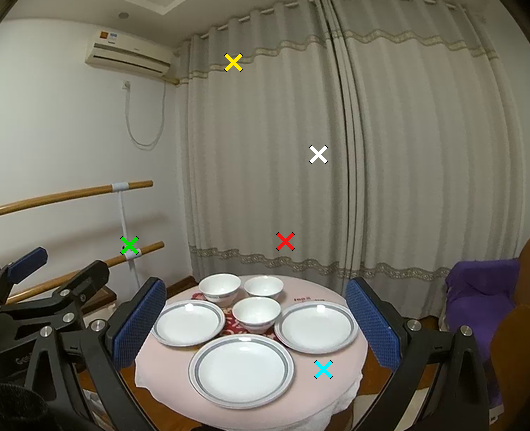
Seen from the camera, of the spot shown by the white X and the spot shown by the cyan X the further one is the spot shown by the white X.
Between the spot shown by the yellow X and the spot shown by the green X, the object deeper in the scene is the spot shown by the yellow X.
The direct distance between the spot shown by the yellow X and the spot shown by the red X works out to 1.58 meters.
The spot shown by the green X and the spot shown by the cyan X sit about 1.45 meters from each other.
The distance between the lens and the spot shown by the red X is 1.64 meters.
